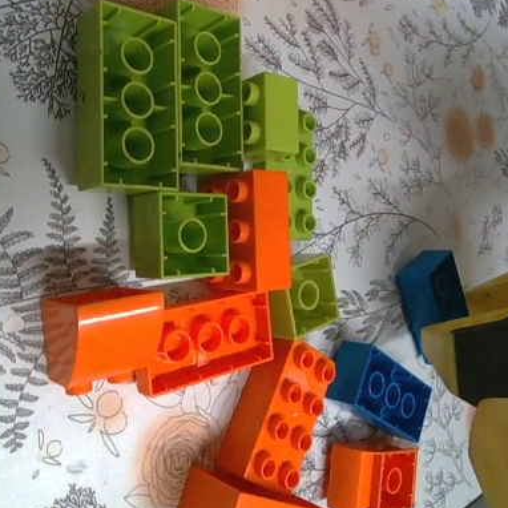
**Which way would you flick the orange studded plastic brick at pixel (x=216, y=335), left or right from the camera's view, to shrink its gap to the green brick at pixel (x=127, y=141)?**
left

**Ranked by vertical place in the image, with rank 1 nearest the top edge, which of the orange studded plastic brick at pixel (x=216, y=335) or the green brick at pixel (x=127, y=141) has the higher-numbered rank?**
the orange studded plastic brick

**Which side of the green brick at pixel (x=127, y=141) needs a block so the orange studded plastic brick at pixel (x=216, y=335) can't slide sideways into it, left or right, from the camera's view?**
right

